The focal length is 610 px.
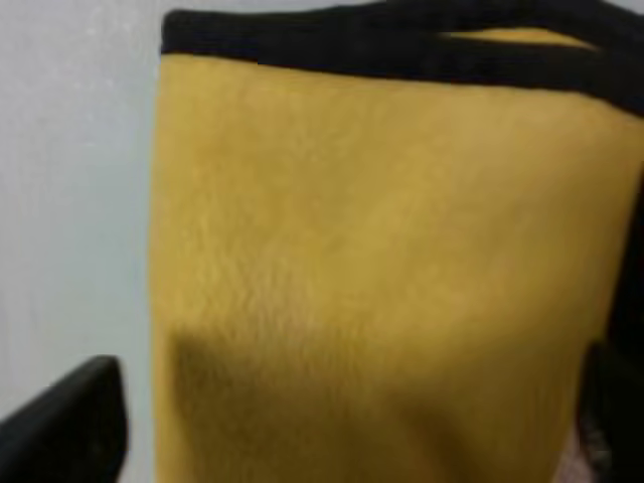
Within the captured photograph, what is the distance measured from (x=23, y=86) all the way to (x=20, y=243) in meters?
0.046

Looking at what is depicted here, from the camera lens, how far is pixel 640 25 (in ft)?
0.430

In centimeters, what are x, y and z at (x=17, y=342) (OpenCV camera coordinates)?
(-9.4, 3.3, 19.2)

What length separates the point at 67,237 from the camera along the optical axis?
7.27 inches

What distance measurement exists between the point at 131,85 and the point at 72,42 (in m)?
0.020

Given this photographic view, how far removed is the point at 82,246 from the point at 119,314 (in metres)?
0.024

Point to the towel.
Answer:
[382, 253]

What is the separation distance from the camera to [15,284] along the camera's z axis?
18.8 centimetres

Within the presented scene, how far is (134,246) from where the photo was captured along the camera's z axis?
7.19 inches

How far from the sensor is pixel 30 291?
18.8cm

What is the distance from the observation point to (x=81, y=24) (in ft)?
0.566

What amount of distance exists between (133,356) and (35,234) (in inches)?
1.84

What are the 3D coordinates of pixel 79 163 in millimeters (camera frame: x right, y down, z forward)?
(-70, -22, 180)

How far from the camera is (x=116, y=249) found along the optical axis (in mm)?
185

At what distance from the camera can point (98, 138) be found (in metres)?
0.179
